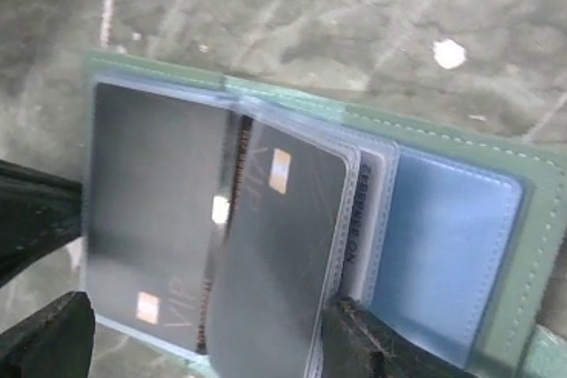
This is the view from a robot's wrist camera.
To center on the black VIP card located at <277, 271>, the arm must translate right.
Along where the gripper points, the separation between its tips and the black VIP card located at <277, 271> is 1.5 cm.
